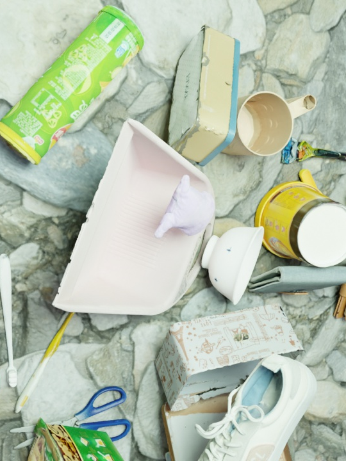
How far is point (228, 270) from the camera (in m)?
0.81
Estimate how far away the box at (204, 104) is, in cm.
76.2
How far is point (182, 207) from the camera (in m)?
0.72
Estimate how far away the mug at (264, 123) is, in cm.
81.8
